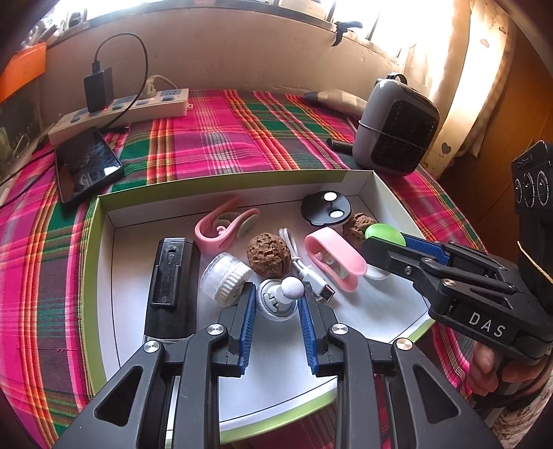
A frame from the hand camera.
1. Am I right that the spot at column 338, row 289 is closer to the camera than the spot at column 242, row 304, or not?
no
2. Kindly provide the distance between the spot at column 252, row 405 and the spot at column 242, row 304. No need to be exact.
My estimate is 61 millimetres.
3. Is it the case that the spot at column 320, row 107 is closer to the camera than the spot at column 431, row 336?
no
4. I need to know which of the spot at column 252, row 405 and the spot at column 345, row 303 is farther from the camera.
The spot at column 345, row 303 is the more distant one.
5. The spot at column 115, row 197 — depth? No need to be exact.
Depth: 110 millimetres.
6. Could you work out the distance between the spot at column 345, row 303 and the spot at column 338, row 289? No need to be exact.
roughly 11 millimetres
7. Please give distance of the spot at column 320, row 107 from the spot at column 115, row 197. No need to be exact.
That's roughly 430 millimetres.
